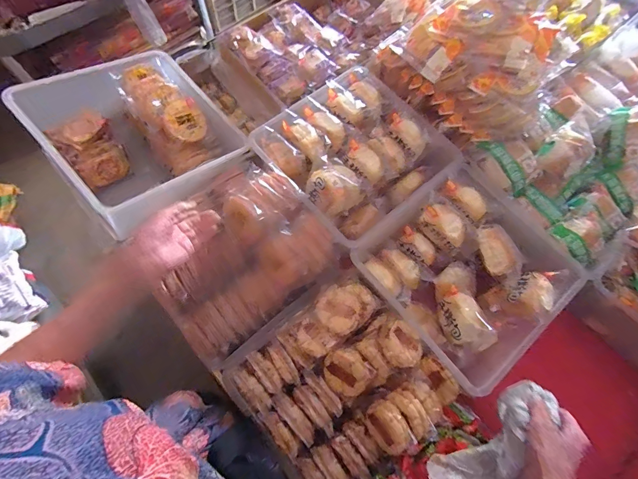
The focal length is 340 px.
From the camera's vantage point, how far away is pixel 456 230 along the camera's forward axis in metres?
0.592

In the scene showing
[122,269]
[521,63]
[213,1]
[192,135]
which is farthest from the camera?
[213,1]

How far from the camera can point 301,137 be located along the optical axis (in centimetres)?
64.8

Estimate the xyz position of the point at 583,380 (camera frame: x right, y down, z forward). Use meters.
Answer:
(0.566, 0.301, 0.726)

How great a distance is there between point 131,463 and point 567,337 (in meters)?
0.863

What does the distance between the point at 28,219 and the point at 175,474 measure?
5.805ft

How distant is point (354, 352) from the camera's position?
540 millimetres

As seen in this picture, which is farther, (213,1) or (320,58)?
(213,1)

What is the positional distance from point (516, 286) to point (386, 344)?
258 mm

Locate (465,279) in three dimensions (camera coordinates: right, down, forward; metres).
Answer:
(0.272, 0.074, 0.629)

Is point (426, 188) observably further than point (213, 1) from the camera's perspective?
No

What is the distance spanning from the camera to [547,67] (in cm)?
56.8

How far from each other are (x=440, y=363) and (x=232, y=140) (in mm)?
592

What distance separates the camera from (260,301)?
58.9cm

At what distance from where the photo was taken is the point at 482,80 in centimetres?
57.2

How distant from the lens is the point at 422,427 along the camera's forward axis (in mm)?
483

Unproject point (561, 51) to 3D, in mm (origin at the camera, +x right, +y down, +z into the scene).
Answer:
(453, -351, 633)

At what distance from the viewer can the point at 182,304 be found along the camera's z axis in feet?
1.923

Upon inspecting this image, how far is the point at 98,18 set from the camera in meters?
1.400

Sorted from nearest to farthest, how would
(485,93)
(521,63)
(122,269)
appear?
(122,269)
(521,63)
(485,93)

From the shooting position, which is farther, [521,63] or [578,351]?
[578,351]

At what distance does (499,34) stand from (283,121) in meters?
0.388

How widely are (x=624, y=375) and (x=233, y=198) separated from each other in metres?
0.837
